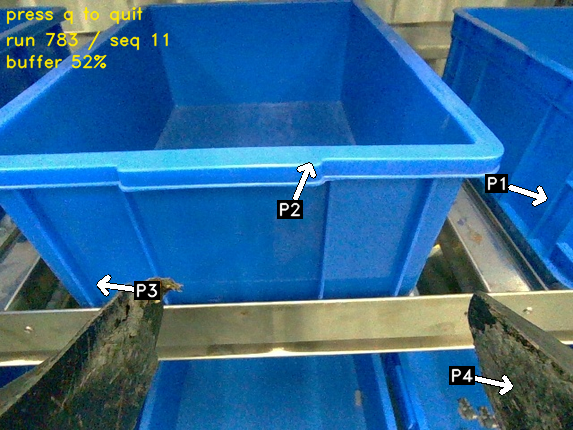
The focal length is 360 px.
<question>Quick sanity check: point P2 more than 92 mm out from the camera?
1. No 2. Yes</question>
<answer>2. Yes</answer>
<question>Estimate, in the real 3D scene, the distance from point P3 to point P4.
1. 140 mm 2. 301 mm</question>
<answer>2. 301 mm</answer>
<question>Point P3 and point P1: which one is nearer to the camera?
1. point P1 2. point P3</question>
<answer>2. point P3</answer>
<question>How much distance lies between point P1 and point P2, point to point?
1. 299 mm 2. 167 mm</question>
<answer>1. 299 mm</answer>
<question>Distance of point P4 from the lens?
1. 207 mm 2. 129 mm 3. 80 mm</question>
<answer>3. 80 mm</answer>
